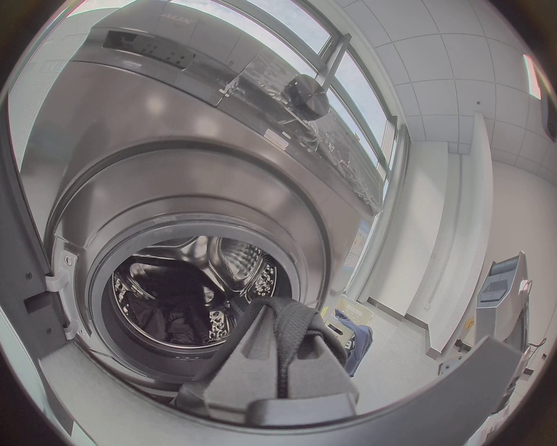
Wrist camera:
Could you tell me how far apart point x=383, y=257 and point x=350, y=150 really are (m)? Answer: 2.27 metres
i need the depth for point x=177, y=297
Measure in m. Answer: 0.39 metres
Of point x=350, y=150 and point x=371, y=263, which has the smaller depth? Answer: point x=350, y=150
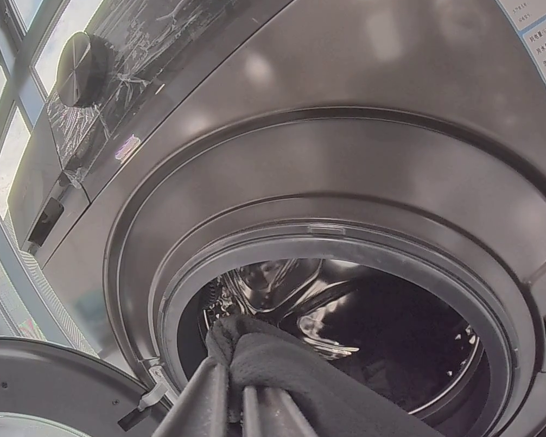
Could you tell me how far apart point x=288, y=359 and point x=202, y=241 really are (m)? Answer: 0.14 metres
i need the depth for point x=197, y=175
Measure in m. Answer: 0.19 metres
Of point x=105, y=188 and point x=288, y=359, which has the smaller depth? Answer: point x=288, y=359
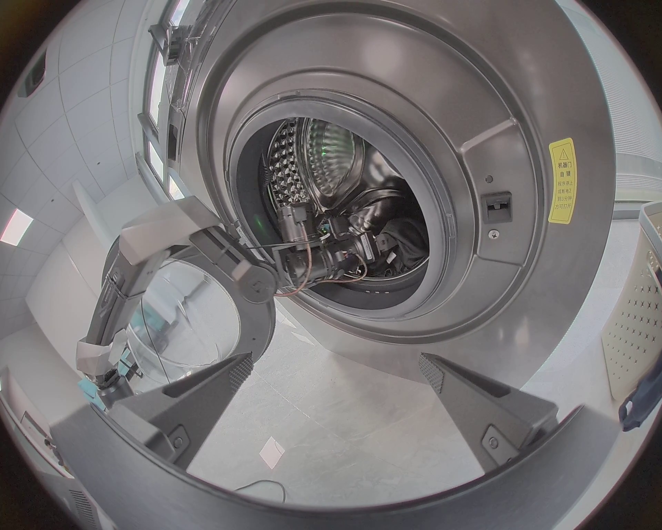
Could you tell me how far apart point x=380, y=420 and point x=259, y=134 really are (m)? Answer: 0.63 metres
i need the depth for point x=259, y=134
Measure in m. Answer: 0.17 metres
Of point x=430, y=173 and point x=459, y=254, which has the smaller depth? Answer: point x=430, y=173
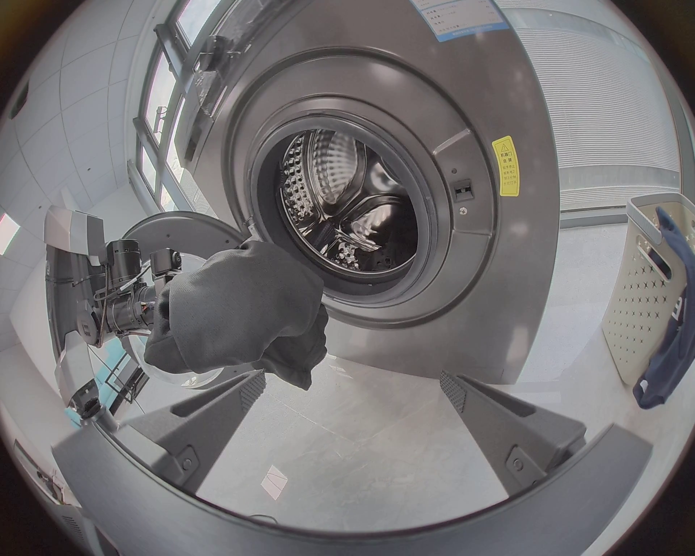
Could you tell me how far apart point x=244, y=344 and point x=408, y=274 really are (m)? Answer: 0.22 metres
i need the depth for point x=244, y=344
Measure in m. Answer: 0.14 metres
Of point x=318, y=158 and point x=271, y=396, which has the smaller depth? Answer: point x=318, y=158
